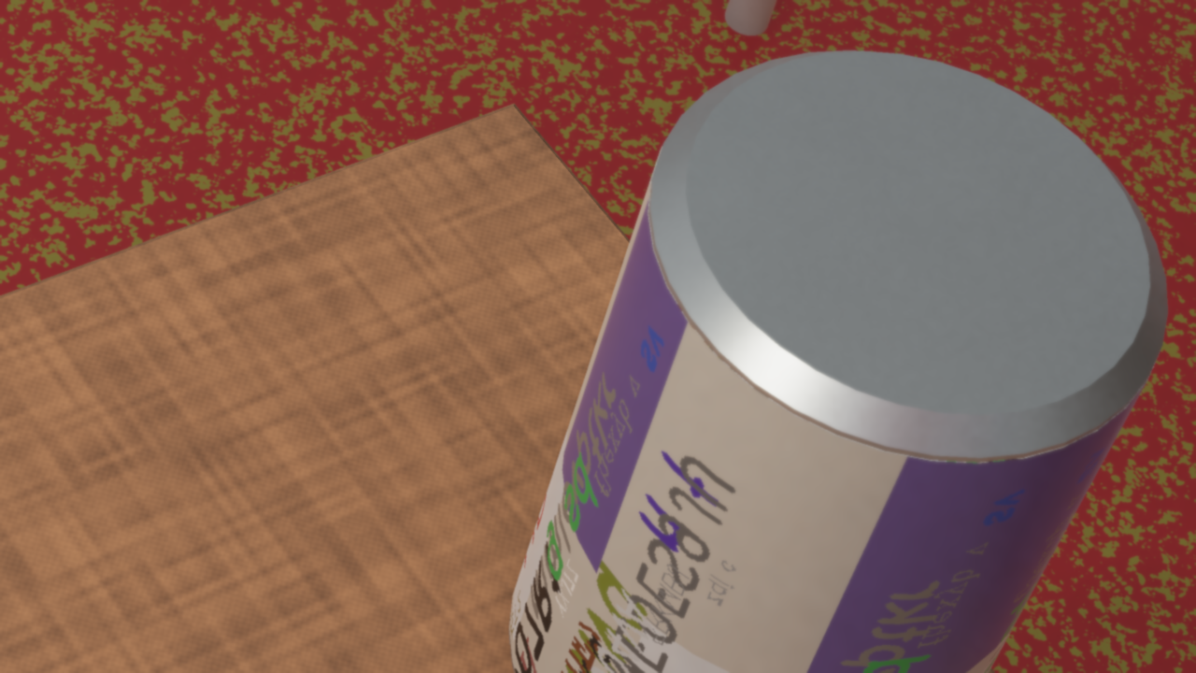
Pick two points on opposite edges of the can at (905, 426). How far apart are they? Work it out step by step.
True size ≈ 7.2 cm
Opposite edges: (602, 325), (1087, 487)
Size in pixels = √((1087 − 602)² + (487 − 325)²) = 511 px
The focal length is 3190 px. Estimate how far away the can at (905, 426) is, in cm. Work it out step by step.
Depth = focal length × true size / size in pixels = 3190 × 7.2 / 511 = 44.9 cm
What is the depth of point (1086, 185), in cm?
44.9
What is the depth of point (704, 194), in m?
0.432
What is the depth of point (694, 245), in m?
0.426
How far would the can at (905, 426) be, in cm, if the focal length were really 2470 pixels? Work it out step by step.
Depth = focal length × true size / size in pixels = 2470 × 7.2 / 511 = 34.8 cm
